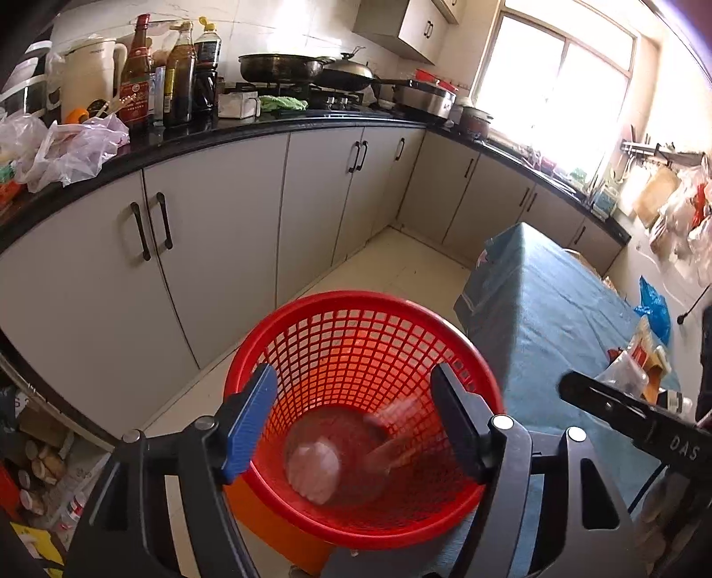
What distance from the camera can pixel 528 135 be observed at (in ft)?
4.887

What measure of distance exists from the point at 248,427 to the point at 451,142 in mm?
1714

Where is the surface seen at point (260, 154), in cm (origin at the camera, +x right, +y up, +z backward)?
(-22.4, 33.8, -56.7)

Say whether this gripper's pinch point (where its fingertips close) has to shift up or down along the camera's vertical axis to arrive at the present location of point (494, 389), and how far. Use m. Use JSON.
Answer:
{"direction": "down", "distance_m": 0.044}

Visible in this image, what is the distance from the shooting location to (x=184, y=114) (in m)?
0.397

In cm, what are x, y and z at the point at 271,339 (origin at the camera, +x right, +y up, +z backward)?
(-6.5, -3.4, -20.5)

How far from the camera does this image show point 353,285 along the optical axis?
1.358 meters

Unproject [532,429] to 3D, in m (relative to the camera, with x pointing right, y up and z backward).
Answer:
(0.155, -0.117, -0.180)

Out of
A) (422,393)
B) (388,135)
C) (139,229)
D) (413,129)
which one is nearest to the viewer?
(422,393)

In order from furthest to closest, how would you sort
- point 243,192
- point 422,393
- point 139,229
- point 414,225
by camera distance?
point 414,225, point 243,192, point 139,229, point 422,393

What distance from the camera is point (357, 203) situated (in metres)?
1.199

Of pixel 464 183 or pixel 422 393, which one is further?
pixel 464 183

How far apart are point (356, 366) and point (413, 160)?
5.092ft

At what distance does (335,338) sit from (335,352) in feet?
0.084

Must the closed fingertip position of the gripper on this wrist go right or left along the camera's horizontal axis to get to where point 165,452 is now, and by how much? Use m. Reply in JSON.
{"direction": "left", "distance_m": 0.058}

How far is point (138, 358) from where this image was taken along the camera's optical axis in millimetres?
518

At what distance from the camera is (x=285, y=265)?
0.962 meters

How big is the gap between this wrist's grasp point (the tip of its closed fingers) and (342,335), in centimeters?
13.4

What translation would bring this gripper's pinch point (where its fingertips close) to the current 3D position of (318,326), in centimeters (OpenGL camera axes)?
(-3.2, 0.6, -11.7)

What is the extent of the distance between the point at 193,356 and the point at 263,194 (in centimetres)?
52.7

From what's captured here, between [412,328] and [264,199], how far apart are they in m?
0.588

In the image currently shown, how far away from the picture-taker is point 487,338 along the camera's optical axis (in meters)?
0.333

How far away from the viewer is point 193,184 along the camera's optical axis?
45.3cm

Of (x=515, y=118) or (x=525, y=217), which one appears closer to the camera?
(x=525, y=217)

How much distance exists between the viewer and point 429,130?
1394mm

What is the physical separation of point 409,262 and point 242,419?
5.252ft

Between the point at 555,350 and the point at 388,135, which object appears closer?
the point at 555,350
